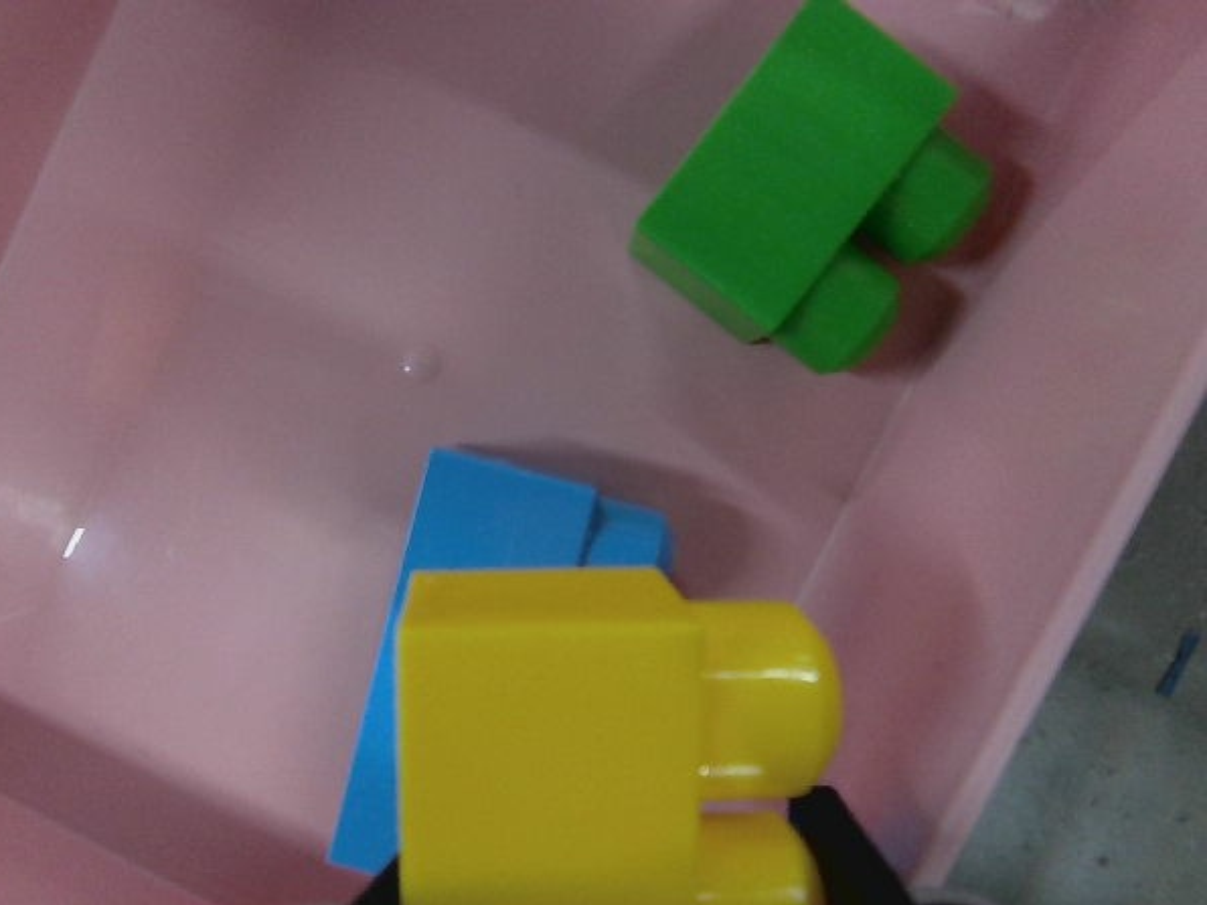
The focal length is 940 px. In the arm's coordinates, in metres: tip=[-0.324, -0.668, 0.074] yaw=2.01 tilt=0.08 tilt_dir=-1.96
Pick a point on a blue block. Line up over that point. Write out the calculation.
Blue block: at (485, 511)
Spot straight below the gripper: (636, 825)
Gap right in the image ~ -0.032 m
Gap up in the image ~ 0.052 m
Image right, in the arm's axes = (cos(yaw), sin(yaw)) = (cos(2.01), sin(2.01)) = (-0.425, 0.905)
Image up, in the arm's axes = (-sin(yaw), cos(yaw)) = (-0.905, -0.425)
Move = gap right * image right + gap up * image up = -0.032 * (-0.425, 0.905) + 0.052 * (-0.905, -0.425) = (-0.033, -0.051) m
Target = tip + move = (-0.324, -0.668) + (-0.033, -0.051) = (-0.357, -0.719) m
Length of the move = sqrt((-0.033)**2 + (-0.051)**2) = 0.061 m
Lined up before moving (within 0.02 m)? 0.061 >= 0.02, so no
